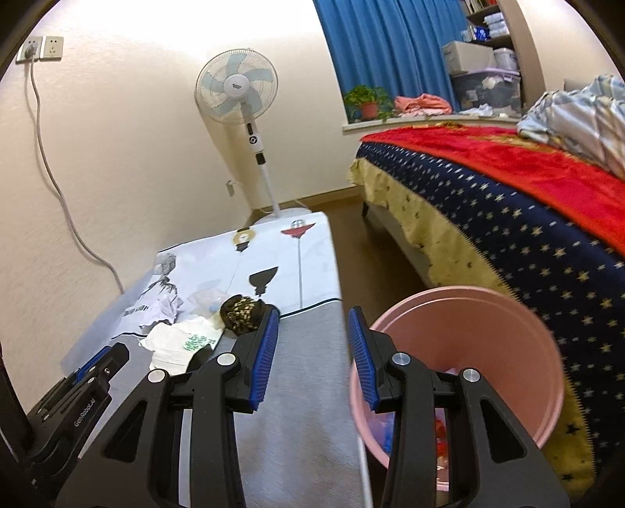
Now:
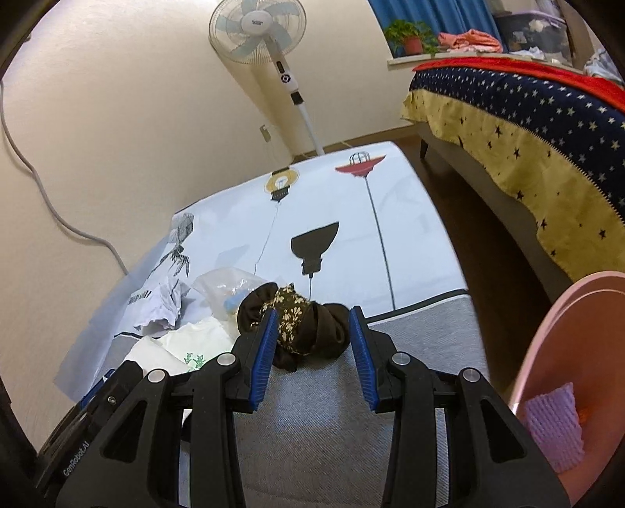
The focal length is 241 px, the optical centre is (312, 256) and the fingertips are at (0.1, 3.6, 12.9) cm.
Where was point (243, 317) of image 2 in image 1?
[223, 311]
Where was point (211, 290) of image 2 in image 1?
[200, 301]
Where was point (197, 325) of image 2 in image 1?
[192, 320]
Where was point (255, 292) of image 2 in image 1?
[230, 299]
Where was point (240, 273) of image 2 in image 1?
[218, 292]
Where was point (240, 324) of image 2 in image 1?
[222, 316]
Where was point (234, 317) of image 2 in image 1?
[217, 313]
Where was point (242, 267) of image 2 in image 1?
[219, 289]
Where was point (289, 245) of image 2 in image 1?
[248, 279]
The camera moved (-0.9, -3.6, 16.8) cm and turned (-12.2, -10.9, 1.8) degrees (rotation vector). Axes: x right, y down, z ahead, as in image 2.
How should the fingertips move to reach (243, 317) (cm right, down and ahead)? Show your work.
In image 1: (223, 311)
Lens distortion: small
Corrected for the turn = (223, 311) rotated by (12.2, 10.9, -1.8) degrees = (275, 259)
Parallax in y = 259 - 317 = -58 px
Pixels from centre = 259 - 256 = 3 px
Depth = (focal length * move down - pixels from centre * move ahead) / parallax = (241 * (-3.6) - 3 * 16.8) / (-58) = (-867.6 - 50.4) / (-58) = -918 / (-58) = 15.8 cm
Right of the camera ≈ -4.7 cm
Down from the camera ≈ 4.2 cm
From the fingertips = (right, down, depth) - fingertips = (-4.7, 4.2, 15.8) - (0.1, 3.6, 12.9) = (-4.8, 0.6, 2.9) cm
Would closing now pinch that exact spot? no
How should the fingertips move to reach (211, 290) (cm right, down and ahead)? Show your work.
In image 1: (200, 301)
Lens distortion: too large to triangulate
Estimated depth ≈ 22.6 cm
Right of the camera ≈ -10.2 cm
Down from the camera ≈ 3.4 cm
From the fingertips = (right, down, depth) - fingertips = (-10.2, 3.4, 22.6) - (0.1, 3.6, 12.9) = (-10.3, -0.2, 9.7) cm
Would closing now pinch that exact spot? no
